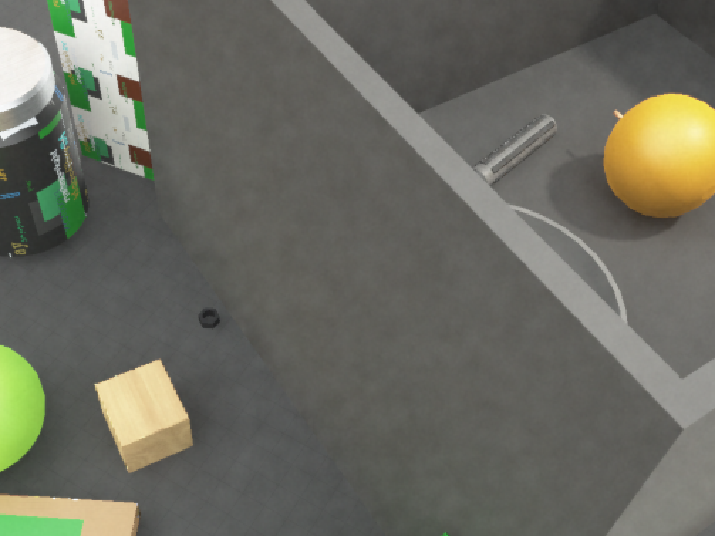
Question: Please compute the straight-line distance between the jar at (0, 140) and the spot at (221, 300). [inches] Answer in a sentence.
Answer: As the crow flies, the jar at (0, 140) to the spot at (221, 300) is 5.3 inches.

Question: Please compute the straight-line distance between the block at (144, 415) and the spot at (559, 98). [inches] Answer in a sentence.
Answer: As the crow flies, the block at (144, 415) to the spot at (559, 98) is 13.6 inches.

Question: Please compute the straight-line distance between the spot at (414, 142) and the spot at (516, 175). [inches] Answer in a sentence.
Answer: As the crow flies, the spot at (414, 142) to the spot at (516, 175) is 12.3 inches.

